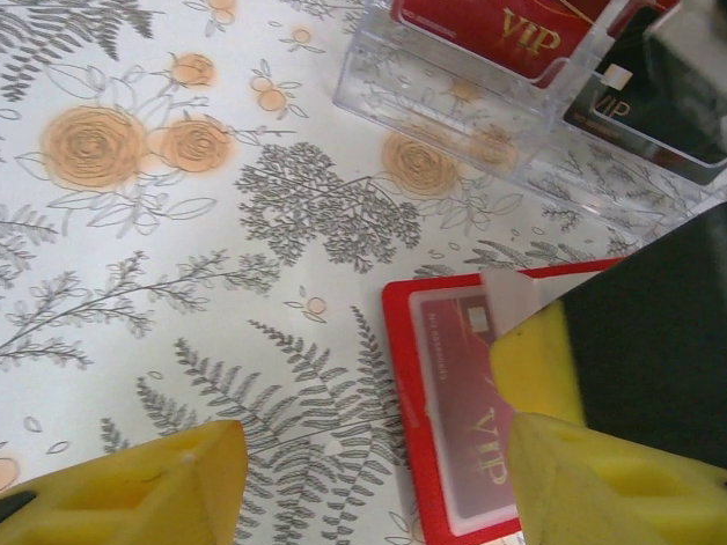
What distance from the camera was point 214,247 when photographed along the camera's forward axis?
19.2 centimetres

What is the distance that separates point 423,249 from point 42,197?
162 mm

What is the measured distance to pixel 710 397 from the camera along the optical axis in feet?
0.27

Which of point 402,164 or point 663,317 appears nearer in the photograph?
point 663,317

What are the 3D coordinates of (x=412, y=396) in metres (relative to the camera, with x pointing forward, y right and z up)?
(0.180, 0.020, -0.050)

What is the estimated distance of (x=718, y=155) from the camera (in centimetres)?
21.2

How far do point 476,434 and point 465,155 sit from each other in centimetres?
13.5

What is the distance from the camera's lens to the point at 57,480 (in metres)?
0.07

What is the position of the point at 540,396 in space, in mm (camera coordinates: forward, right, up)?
(109, 43, -30)

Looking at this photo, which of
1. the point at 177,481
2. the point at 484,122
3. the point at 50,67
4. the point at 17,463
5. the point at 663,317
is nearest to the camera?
the point at 177,481

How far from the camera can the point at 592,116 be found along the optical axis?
21.6cm

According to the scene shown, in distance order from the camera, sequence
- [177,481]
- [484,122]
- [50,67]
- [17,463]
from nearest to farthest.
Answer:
[177,481]
[17,463]
[50,67]
[484,122]

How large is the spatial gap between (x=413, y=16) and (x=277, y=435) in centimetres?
19.4

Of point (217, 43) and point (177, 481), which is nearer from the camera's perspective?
point (177, 481)

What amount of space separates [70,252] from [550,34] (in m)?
0.22

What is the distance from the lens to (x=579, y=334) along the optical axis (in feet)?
0.32

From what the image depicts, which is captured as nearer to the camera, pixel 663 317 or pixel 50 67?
pixel 663 317

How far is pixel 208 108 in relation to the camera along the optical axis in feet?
0.69

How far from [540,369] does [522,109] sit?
18.2cm

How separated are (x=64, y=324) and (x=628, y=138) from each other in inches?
10.35

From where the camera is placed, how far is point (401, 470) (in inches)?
7.18

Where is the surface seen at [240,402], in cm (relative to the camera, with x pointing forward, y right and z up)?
(17.7, -4.8, -5.1)

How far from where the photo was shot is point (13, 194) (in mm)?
181
